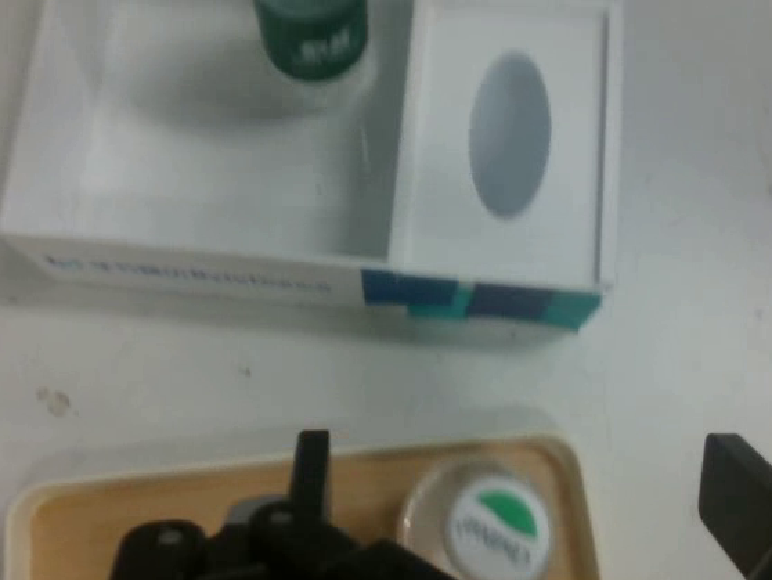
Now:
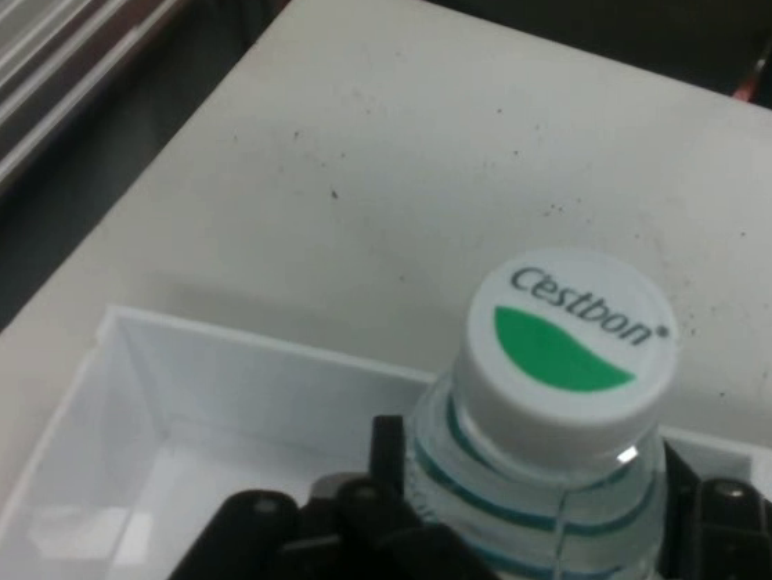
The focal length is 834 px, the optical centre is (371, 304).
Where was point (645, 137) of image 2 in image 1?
out of view
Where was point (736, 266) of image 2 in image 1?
out of view
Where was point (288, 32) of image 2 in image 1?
out of view
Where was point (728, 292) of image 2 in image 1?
out of view
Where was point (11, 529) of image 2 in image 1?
[50, 12]
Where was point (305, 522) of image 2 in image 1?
on the gripper
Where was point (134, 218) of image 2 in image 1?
out of view
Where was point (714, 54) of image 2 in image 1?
out of view
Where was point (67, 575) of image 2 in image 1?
[80, 58]
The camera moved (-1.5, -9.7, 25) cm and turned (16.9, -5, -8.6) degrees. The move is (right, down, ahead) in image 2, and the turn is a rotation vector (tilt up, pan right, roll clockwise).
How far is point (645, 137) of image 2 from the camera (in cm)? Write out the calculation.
Match in image 1: out of view, so can't triangulate
Depth by eye ≈ 40.0 cm
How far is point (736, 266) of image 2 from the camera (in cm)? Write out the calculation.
Match in image 1: out of view, so can't triangulate
Depth by eye ≈ 36.0 cm
